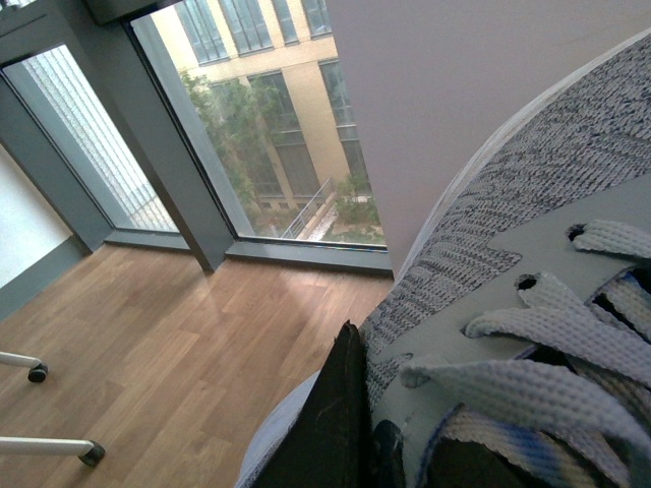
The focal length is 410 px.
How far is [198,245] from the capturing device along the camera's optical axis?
144.9 centimetres

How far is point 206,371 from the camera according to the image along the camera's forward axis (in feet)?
3.70

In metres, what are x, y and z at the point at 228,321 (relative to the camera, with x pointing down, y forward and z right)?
(0.226, 1.278, -0.304)

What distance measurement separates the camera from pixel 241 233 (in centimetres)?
161.6

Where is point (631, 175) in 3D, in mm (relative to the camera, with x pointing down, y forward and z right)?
(-15, 82, 63)

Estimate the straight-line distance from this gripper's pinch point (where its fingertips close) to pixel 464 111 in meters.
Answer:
0.46

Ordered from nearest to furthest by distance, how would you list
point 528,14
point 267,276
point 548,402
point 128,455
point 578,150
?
point 548,402 < point 578,150 < point 528,14 < point 128,455 < point 267,276

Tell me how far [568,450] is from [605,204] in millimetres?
47

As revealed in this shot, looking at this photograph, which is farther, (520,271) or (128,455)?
(128,455)

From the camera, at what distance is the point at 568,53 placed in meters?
0.41

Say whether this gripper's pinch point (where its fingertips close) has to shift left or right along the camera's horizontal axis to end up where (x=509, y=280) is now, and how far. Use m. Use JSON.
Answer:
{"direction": "right", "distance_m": 0.027}

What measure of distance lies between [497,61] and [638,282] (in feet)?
1.47

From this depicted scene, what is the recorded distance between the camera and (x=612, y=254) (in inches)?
2.85

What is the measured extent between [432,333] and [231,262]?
153.5 centimetres

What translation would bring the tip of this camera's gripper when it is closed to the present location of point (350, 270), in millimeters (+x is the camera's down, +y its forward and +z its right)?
(46, 1204, 73)

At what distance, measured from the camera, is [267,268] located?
145.6cm

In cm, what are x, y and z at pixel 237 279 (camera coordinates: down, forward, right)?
(10.5, 146.4, -31.4)

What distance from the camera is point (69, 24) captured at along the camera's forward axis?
1.00 meters

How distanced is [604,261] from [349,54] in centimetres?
50.4

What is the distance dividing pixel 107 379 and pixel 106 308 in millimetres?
418

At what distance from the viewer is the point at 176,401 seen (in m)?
1.07

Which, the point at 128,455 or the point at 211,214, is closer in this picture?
the point at 128,455

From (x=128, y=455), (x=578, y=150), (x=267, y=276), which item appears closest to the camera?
(x=578, y=150)

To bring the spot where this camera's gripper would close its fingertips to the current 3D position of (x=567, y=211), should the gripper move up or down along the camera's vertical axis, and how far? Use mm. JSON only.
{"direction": "up", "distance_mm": 29}

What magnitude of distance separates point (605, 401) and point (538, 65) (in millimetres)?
462

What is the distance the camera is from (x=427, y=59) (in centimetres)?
47.1
